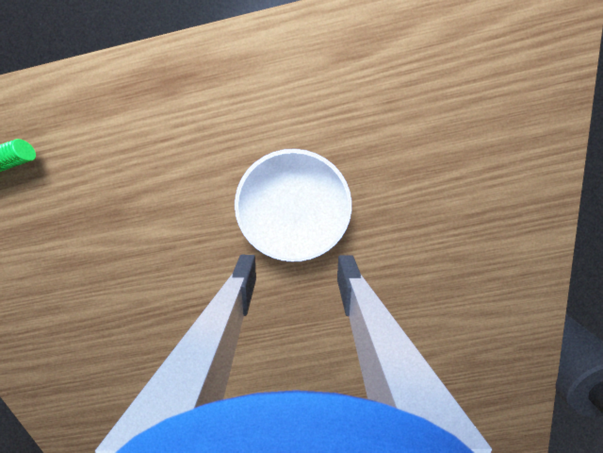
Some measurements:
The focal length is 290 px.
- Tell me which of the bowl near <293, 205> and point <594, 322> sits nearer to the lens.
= bowl near <293, 205>
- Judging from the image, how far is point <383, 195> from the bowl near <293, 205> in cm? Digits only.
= 9.0
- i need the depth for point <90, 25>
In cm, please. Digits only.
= 93.3
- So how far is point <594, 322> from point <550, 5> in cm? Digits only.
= 172.2
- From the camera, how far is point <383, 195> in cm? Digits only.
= 28.9
